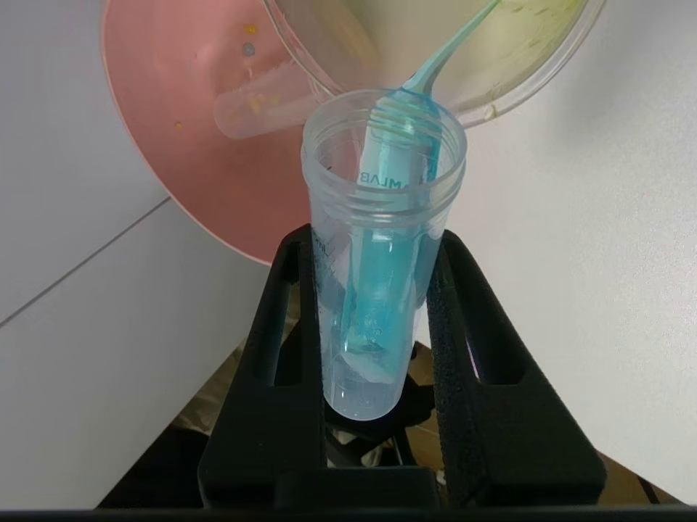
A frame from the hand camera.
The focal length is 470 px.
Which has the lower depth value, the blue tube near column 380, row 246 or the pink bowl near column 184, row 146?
the blue tube
